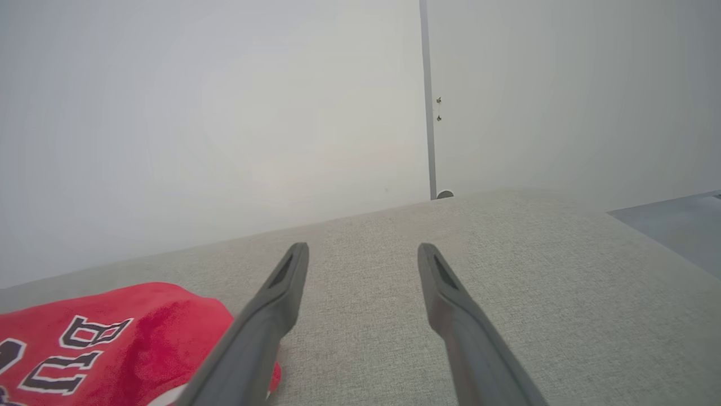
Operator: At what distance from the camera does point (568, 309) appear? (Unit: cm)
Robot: about 22.3 cm
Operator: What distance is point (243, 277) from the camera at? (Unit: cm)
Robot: about 32.5 cm
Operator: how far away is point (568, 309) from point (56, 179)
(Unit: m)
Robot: about 0.834 m
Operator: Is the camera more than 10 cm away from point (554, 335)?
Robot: yes
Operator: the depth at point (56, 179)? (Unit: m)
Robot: about 0.523 m
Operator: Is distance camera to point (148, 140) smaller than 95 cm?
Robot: yes
